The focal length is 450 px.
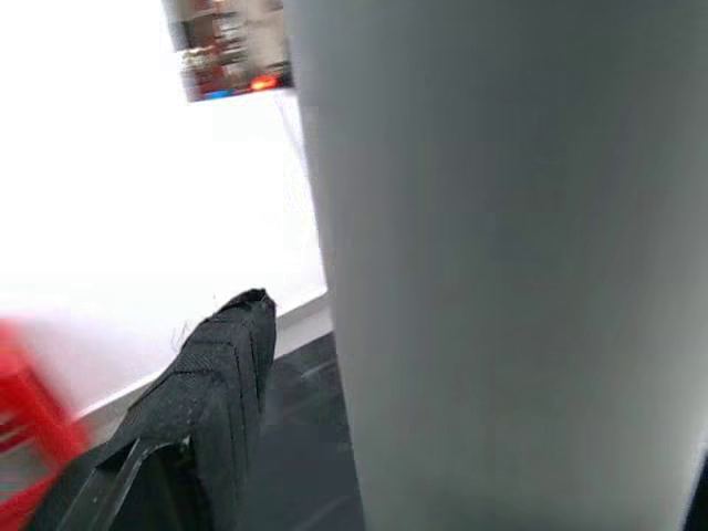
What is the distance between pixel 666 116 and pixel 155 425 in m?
0.068

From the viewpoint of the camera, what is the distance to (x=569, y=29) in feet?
0.122

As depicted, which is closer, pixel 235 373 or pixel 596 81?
pixel 596 81

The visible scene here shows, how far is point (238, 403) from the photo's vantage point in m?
0.073

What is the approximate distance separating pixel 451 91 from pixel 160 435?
2.20 inches

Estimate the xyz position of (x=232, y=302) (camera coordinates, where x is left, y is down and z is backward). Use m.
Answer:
(0.026, 0.010, -0.097)

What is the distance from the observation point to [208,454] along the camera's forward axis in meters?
0.063

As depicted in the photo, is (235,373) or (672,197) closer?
(672,197)

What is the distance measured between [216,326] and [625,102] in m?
0.072

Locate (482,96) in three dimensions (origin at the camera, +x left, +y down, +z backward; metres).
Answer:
(-0.011, -0.014, -0.040)

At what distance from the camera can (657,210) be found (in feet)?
0.127

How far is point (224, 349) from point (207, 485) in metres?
0.022

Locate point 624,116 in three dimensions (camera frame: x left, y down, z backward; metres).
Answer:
(-0.023, -0.012, -0.037)

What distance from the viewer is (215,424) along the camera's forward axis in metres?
0.066

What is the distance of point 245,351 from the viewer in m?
0.082

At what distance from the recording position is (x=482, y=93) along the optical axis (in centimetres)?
4.0

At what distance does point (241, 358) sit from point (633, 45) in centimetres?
6.9

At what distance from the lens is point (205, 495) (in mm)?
62

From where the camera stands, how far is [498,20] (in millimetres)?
40

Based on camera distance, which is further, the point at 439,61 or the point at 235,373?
the point at 235,373
